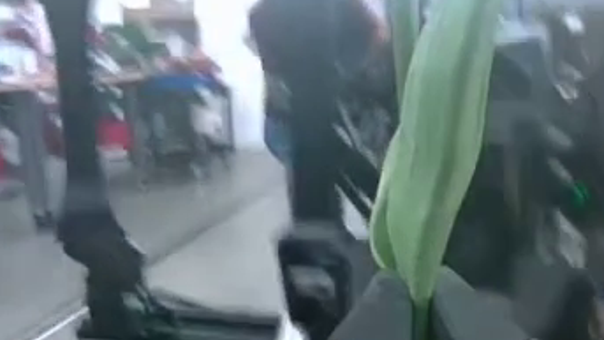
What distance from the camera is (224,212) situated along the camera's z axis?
374.7 centimetres

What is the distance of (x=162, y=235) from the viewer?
3.39 metres

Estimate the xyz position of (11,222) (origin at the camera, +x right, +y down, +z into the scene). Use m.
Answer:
(-1.877, 0.351, 3.907)

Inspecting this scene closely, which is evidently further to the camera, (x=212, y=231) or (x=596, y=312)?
(x=212, y=231)

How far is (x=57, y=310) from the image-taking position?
2574mm

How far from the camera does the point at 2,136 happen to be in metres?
3.62

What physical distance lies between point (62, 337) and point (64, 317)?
170mm

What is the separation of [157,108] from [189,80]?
316 millimetres

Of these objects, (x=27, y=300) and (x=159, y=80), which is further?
(x=159, y=80)

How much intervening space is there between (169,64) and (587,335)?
4401mm

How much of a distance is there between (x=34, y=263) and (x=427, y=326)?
3439 millimetres

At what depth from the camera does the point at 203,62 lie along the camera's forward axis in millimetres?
4457

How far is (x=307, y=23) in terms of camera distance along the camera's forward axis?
496mm

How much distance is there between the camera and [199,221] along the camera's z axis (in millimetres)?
3608

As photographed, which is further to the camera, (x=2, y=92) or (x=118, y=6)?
(x=118, y=6)

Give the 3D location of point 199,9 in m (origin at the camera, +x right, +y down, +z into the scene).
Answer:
(-0.728, -1.161, 4.335)

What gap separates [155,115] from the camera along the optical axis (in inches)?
174.71

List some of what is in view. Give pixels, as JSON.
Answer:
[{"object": "green leaf", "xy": [442, 97]}]
